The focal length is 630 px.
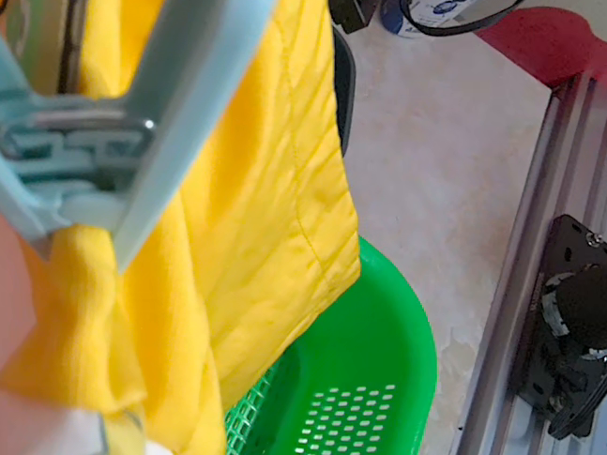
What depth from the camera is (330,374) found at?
0.510 metres

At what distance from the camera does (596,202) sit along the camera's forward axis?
80.7 cm

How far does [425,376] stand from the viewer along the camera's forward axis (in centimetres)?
47.2

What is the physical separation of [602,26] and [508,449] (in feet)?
1.530

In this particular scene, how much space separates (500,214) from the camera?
72.9 cm

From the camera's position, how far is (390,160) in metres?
0.680

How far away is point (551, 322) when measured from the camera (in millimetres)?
680

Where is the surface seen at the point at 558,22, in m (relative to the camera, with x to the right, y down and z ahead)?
(0.263, -0.221, 0.858)

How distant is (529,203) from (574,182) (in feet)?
0.226

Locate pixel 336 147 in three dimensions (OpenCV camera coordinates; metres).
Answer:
(0.007, -0.021, 0.191)

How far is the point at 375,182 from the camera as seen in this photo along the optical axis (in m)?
0.659

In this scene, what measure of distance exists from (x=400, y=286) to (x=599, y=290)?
9.12 inches

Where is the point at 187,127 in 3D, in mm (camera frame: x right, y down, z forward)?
(-12, -10, 68)

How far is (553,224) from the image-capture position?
755 mm

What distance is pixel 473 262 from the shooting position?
2.251ft
